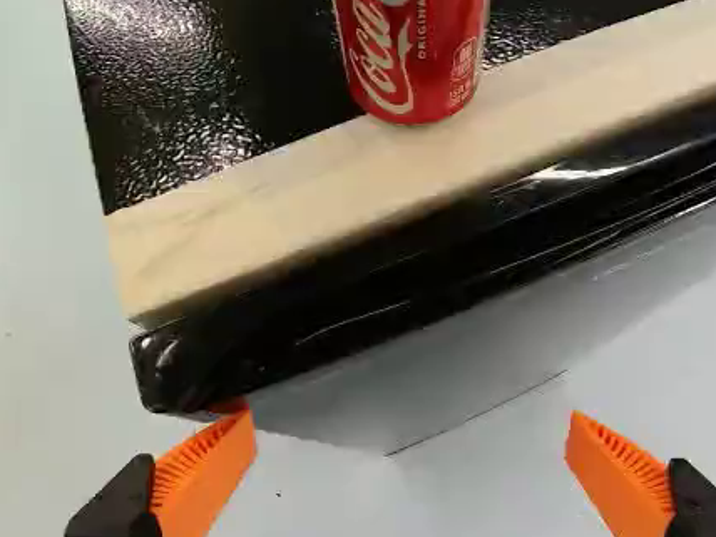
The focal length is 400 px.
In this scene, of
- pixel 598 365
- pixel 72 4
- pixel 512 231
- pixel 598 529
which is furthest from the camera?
pixel 598 365

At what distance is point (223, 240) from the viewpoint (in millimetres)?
177

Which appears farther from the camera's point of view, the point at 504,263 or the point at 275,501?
the point at 275,501

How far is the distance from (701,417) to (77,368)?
4.841 ft

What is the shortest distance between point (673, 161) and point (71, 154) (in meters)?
1.587

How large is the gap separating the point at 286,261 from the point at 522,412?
83.0 centimetres

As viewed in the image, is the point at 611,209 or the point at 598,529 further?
the point at 598,529

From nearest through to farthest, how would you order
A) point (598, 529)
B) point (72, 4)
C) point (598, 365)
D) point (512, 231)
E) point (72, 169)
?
1. point (512, 231)
2. point (72, 4)
3. point (598, 529)
4. point (598, 365)
5. point (72, 169)

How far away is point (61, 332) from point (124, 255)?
3.708 feet

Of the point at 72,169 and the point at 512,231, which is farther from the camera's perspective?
the point at 72,169

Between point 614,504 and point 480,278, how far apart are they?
4.05 inches

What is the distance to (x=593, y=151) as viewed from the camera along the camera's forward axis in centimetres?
17.4

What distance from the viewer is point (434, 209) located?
0.569ft

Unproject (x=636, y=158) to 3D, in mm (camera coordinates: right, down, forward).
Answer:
(123, -49, 172)

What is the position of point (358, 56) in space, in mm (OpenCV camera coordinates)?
(2, -80, 170)

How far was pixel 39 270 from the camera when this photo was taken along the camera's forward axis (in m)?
1.197

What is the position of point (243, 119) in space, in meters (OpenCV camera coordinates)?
(-0.052, -0.068, 0.211)

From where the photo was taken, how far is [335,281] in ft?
0.565

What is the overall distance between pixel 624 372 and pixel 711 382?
20.1 cm

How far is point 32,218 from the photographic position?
1.287m

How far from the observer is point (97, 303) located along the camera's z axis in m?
1.117

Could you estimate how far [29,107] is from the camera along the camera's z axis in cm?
151.3

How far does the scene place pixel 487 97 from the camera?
185mm
